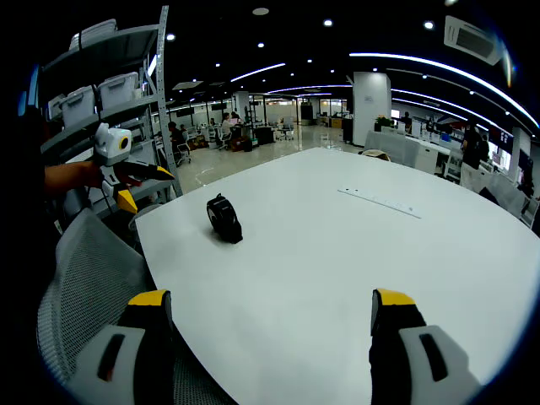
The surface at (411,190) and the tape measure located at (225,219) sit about 68 cm from each other.
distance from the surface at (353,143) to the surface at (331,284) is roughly 559 cm
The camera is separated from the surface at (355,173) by 72 cm.
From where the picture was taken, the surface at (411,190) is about 55 cm away.
